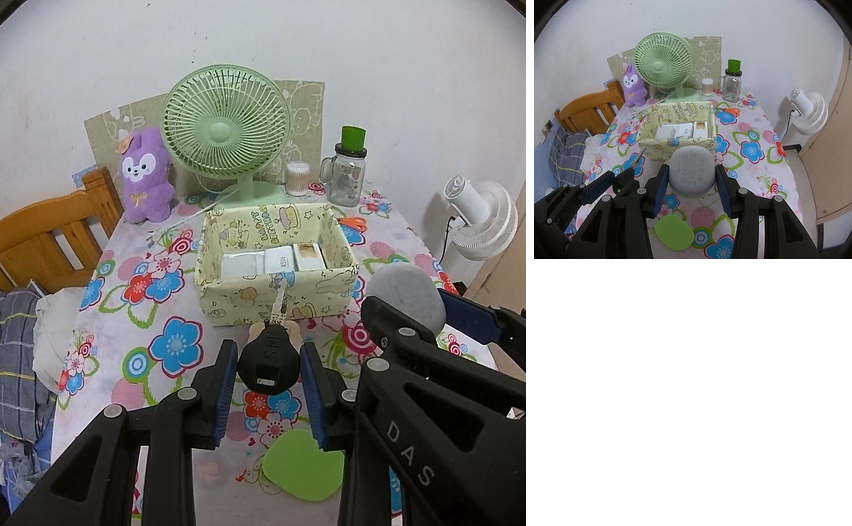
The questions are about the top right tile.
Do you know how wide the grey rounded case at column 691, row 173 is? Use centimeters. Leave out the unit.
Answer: 4.3
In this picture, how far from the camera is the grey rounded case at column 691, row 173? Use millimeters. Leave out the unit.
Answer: 106
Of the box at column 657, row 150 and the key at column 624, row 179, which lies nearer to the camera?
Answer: key
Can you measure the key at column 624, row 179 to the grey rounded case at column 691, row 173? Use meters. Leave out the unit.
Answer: 0.085
